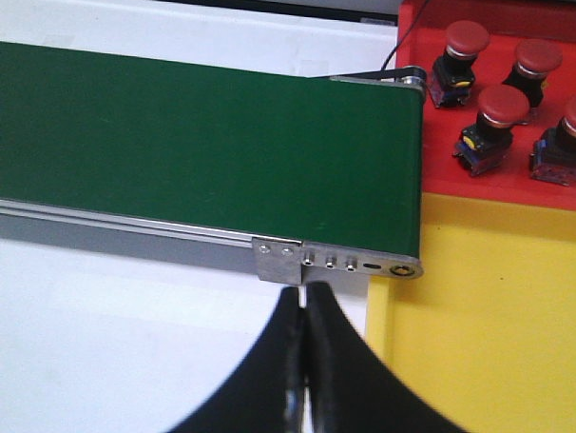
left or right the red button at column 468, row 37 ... Right.
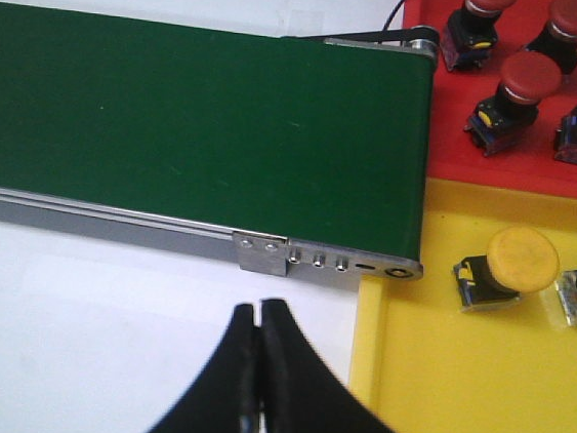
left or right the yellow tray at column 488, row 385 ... Right.
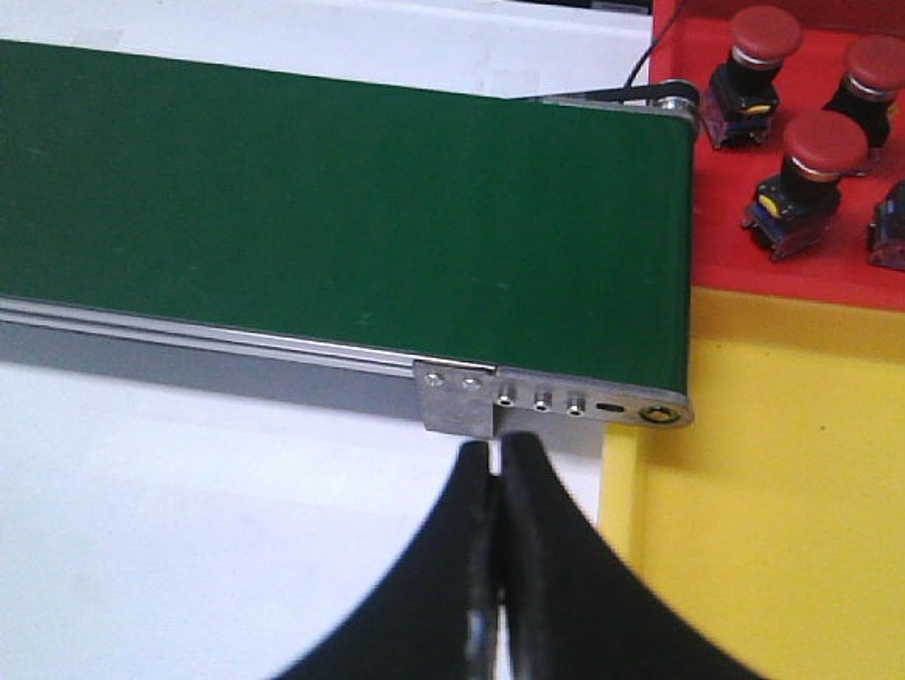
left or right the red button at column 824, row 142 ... Right.
